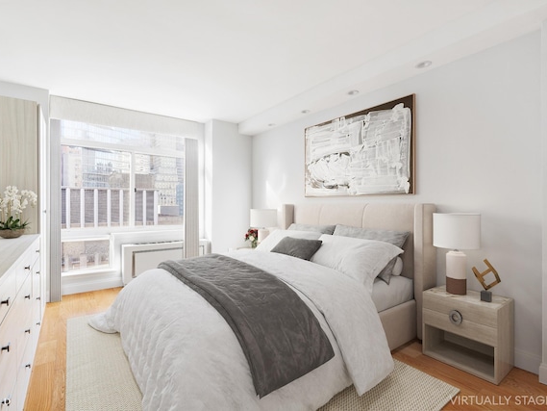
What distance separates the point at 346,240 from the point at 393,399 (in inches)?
51.5

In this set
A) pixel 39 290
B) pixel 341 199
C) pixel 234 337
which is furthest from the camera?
pixel 341 199

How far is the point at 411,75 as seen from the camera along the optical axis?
9.45 ft

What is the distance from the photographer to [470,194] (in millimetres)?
2527

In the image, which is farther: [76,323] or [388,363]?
[76,323]

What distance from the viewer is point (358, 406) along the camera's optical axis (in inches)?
70.9

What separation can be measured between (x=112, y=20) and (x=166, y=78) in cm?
100

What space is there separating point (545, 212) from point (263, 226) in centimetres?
297

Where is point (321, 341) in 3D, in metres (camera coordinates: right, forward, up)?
(0.28, 1.71, -0.79)

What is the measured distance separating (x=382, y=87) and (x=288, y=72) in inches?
39.3

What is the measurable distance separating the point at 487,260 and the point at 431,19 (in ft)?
6.32

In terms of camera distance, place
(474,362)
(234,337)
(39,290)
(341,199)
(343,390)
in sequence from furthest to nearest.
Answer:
(341,199)
(39,290)
(474,362)
(343,390)
(234,337)

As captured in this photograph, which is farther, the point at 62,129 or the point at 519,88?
the point at 62,129

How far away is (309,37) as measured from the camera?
8.14 feet

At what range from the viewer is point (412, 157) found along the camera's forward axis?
289 centimetres

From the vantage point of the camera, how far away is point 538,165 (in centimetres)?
218

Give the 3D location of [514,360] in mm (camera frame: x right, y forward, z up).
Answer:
(1818, 2286, -1169)

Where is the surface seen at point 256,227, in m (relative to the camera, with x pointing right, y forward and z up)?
(-0.26, 4.27, -0.32)

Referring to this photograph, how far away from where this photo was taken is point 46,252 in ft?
11.5

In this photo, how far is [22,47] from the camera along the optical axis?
2.52 meters

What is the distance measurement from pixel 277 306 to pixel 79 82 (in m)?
3.34

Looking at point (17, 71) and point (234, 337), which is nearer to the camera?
point (234, 337)

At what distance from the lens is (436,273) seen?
277 centimetres
